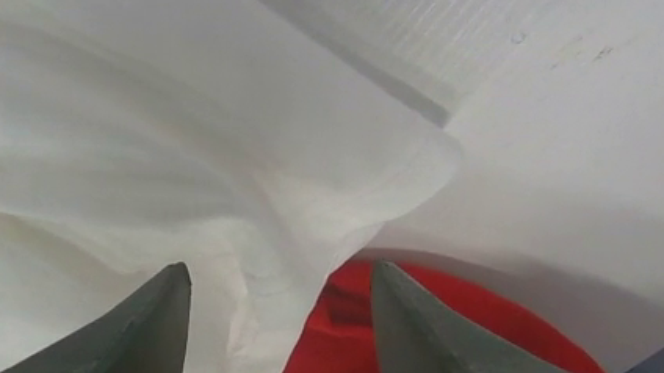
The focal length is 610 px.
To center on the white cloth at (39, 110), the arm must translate left.
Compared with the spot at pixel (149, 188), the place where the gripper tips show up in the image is lower.
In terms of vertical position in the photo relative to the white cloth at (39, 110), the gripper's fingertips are further down.
